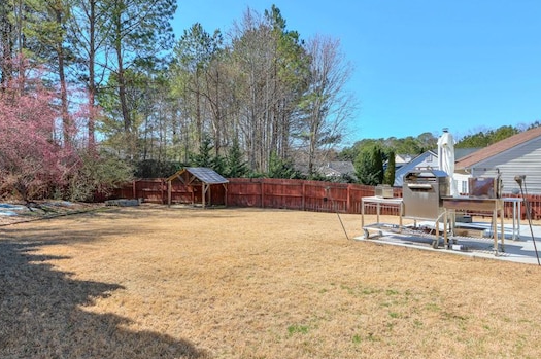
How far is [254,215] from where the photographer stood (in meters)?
12.9

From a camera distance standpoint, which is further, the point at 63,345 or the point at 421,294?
the point at 421,294

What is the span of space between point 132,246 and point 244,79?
1726cm

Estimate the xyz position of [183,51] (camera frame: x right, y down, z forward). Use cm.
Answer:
(-600, -886, 2207)

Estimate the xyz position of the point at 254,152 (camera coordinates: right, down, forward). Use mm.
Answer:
(-1101, -1791, 21376)

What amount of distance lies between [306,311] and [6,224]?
9.27m

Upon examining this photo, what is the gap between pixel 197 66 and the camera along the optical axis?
72.3ft

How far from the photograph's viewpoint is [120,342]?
8.63 ft

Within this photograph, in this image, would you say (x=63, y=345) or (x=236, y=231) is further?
(x=236, y=231)

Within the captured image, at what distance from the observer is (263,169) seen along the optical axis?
2159cm

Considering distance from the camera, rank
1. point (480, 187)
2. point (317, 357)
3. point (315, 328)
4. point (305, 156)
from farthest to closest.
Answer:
point (305, 156) > point (480, 187) > point (315, 328) > point (317, 357)

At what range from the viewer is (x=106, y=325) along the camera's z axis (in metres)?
2.91

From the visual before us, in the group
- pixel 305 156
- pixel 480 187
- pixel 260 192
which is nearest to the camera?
pixel 480 187

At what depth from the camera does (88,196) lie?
633 inches

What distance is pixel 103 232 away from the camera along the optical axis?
305 inches

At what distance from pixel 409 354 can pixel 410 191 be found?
13.6 ft

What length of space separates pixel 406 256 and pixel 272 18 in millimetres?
18013

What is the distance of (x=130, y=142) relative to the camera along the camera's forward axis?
1778 centimetres

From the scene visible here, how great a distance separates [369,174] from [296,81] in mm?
7687

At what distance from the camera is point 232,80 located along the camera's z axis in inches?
863

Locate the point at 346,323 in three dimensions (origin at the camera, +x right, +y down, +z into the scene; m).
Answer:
(0.71, 1.34, 3.07)

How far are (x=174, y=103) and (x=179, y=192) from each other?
8.78 metres

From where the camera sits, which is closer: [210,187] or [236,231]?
[236,231]
